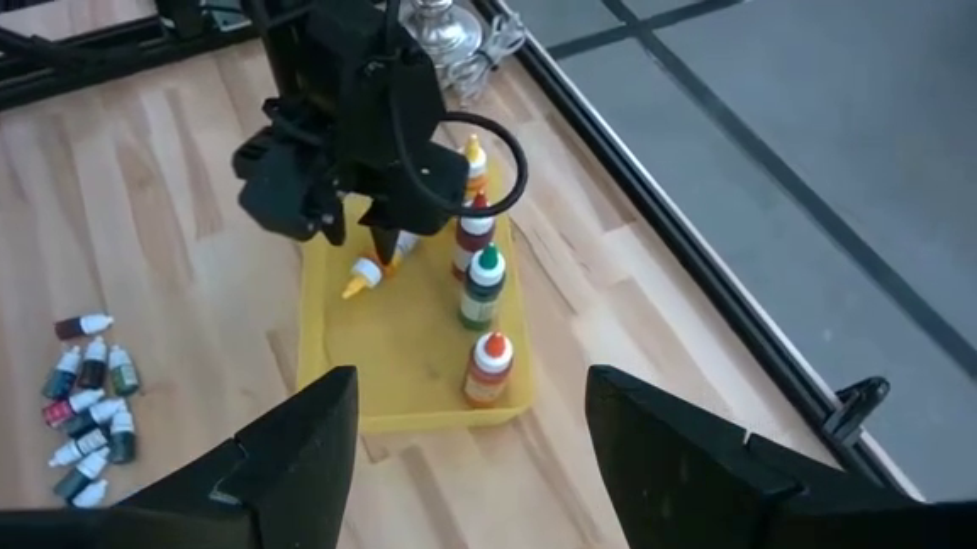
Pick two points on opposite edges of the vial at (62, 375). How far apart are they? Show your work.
Physical size ~ 4.9 cm
Endpoints: (53, 398), (76, 346)
Size in pixels = sqrt((76 - 53)**2 + (398 - 346)**2) = 57 px
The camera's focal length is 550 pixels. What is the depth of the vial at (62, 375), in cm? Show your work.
Depth = focal length * physical size / size in pixels = 550 * 4.9 / 57 = 47.3 cm
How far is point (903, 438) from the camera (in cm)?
133.6
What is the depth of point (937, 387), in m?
1.397
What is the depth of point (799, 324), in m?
1.472
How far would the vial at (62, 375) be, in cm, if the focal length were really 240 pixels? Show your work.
Depth = focal length * physical size / size in pixels = 240 * 4.9 / 57 = 20.6 cm
